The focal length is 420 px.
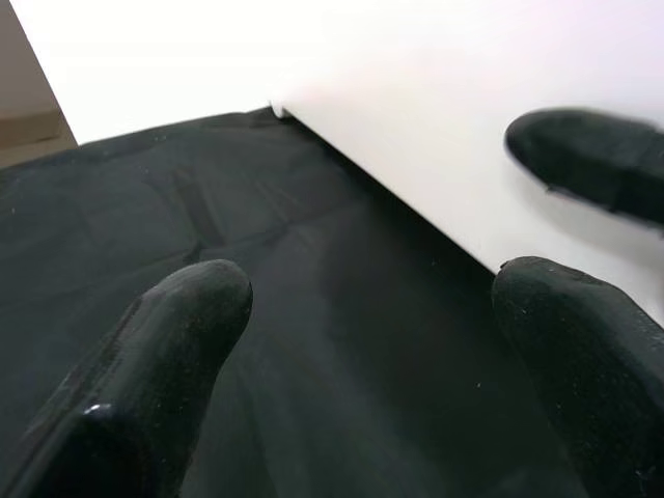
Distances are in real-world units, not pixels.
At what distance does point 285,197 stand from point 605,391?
1.085ft

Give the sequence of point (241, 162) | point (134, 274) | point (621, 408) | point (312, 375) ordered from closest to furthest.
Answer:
point (621, 408), point (312, 375), point (134, 274), point (241, 162)

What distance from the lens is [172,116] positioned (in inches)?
21.74

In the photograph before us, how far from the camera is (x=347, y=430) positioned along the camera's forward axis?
0.628 ft

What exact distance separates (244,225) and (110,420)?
296 mm

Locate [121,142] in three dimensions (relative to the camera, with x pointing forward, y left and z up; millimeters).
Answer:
(518, 266, 130)

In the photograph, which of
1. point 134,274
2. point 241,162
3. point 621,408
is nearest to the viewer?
point 621,408

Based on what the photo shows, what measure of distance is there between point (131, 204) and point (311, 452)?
0.984 ft

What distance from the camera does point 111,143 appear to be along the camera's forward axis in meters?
0.517

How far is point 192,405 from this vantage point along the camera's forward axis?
70 millimetres

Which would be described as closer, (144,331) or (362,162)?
(144,331)

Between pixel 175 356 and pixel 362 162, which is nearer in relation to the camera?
pixel 175 356

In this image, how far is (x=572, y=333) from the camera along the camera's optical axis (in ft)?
0.235

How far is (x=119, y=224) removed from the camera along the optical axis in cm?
35.9

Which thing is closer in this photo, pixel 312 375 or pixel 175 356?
pixel 175 356

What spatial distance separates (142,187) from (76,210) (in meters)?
0.062

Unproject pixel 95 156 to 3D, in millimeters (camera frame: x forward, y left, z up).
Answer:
(491, 283, 107)

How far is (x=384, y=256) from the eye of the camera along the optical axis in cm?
29.7

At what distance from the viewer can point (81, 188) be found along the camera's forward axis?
428 millimetres

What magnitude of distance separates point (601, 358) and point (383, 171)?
29.1 centimetres

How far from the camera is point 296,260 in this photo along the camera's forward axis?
0.980 feet

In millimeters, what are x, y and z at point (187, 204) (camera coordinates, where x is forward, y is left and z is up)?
(377, 134, 38)

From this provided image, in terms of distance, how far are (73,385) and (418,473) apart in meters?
0.155
